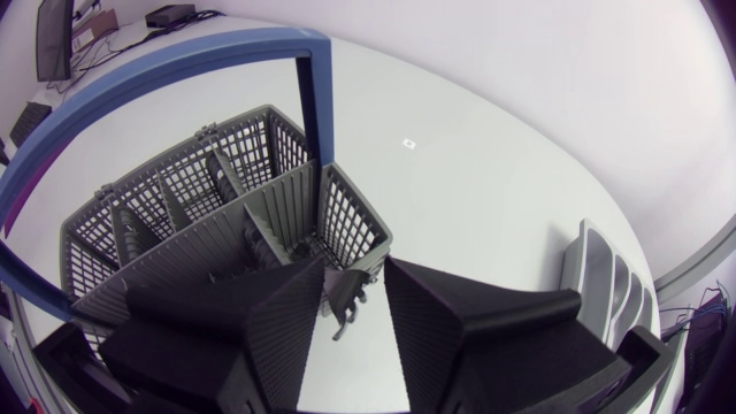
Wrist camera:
1. Could you estimate how far the spot at pixel (x=225, y=189) is from the camera, in inches? No need to be exact. Answer in JSON.
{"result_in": 7}
2. Could you estimate how far the spot at pixel (x=177, y=17) is from the camera, in inches? No need to be exact. Answer in JSON.
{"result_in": 23}
3. Could you estimate how far the spot at pixel (x=481, y=27) is from the camera, in inches? No need to be exact. Answer in JSON.
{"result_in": 16}
4. Could you estimate how far the spot at pixel (x=553, y=239) is from the camera, in inches? No need to be exact. Answer in JSON.
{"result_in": 12}
5. Could you estimate how far the spot at pixel (x=246, y=90) is from the camera, in inches? No need to be exact. Answer in JSON.
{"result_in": 16}
6. Could you estimate how far the spot at pixel (x=556, y=152) is from the camera, in inches? No need to be exact. Answer in JSON.
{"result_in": 18}
